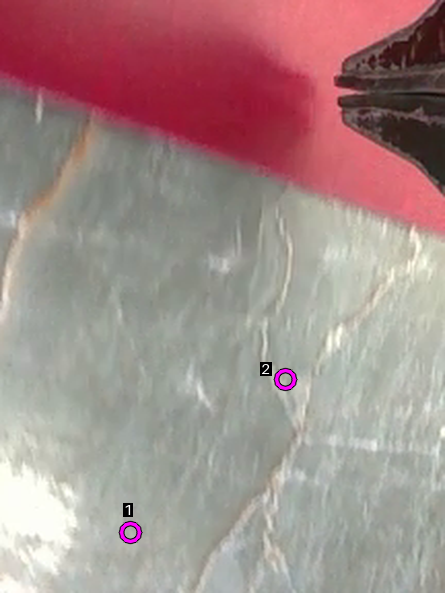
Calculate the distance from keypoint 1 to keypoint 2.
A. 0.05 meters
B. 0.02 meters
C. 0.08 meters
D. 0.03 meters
D.
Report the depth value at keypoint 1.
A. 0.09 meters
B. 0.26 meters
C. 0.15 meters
C.
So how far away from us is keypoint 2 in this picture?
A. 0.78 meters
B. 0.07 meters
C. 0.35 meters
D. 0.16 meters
D.
